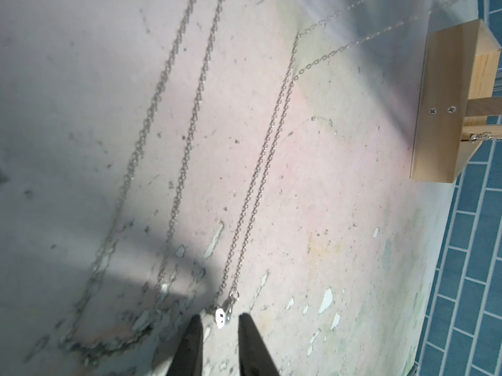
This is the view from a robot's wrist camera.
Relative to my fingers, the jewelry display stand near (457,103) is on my right.
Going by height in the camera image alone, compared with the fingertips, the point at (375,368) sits lower.
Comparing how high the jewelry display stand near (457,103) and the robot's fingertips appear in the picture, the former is higher.
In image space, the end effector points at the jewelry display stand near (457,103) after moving up.
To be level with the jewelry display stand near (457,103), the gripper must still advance 0.183 m.
